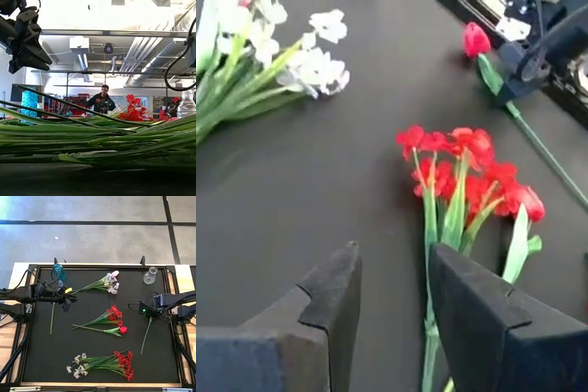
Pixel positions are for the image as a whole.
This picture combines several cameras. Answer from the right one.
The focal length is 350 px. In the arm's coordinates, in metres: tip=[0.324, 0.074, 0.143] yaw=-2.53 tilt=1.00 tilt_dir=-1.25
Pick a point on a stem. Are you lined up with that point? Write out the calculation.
Stem: at (555, 163)
Going straight down, the gripper lands at: (287, 348)
Gap right in the picture ≈ 0.330 m
Gap up in the picture ≈ 0.257 m
Picture right, in the arm's axes = (cos(yaw), sin(yaw)) = (cos(-2.53), sin(-2.53)) = (-0.819, -0.574)
Picture up, in the arm's axes = (-sin(yaw), cos(yaw)) = (0.574, -0.819)
Move = gap right × picture right + gap up × picture up = 0.330 × (-0.819, -0.574) + 0.257 × (0.574, -0.819) = (-0.123, -0.400) m
Goal = tip + move = (0.324, 0.074) + (-0.123, -0.400) = (0.201, -0.326) m
Length of the move = √((-0.123)² + (-0.400)²) = 0.418 m
Lined up (within 0.02 m)? 0.418 ≥ 0.02, so no
